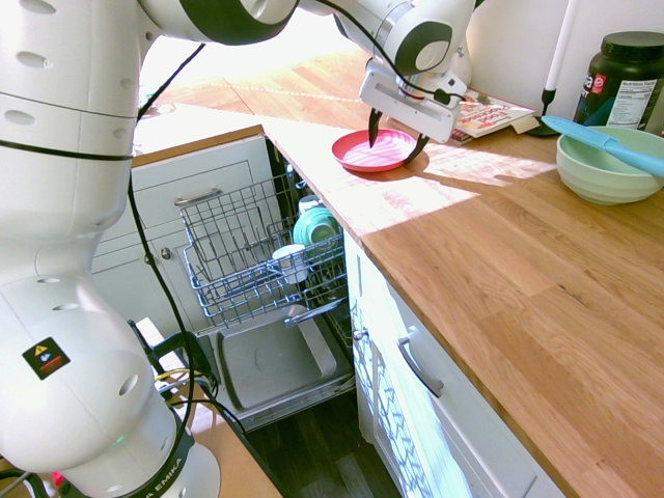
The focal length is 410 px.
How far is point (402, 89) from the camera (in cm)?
74.8
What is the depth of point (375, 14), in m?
0.602
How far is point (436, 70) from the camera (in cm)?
68.8
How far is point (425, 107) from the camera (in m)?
0.757
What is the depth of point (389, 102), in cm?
78.7
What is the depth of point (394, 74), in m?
0.754
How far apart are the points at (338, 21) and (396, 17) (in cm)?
10.5
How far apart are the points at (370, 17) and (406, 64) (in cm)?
8.9
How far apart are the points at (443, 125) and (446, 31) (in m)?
0.184
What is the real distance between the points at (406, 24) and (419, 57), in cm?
4.9
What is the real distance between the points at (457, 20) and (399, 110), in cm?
19.3
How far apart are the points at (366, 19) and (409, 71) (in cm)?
10.0
